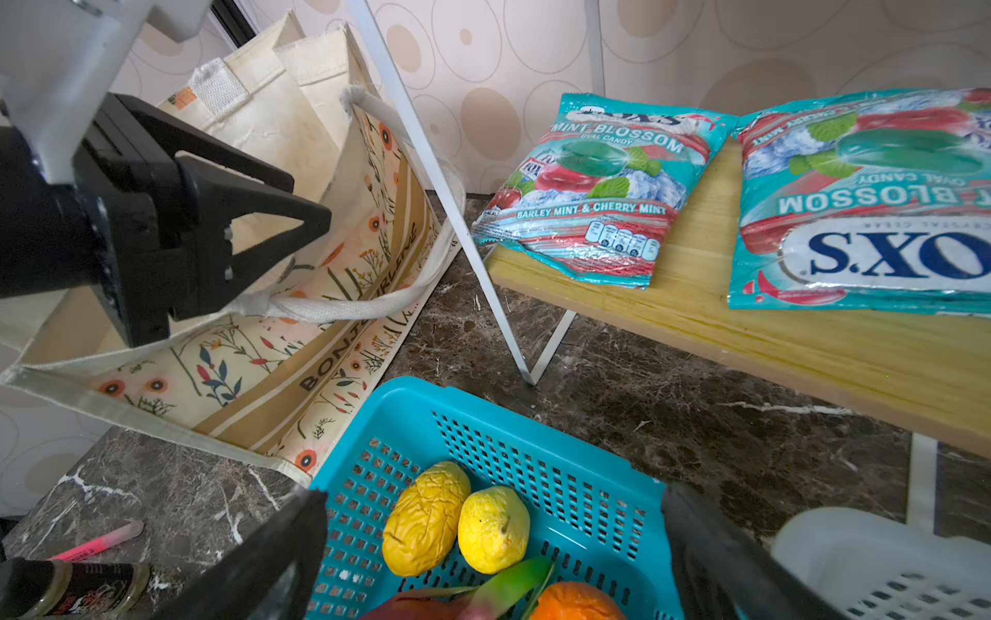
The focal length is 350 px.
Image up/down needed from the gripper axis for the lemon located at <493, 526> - Down
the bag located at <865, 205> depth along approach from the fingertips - 3.8 inches
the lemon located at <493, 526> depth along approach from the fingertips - 3.7 inches
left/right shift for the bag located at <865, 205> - 6.8 inches to the right
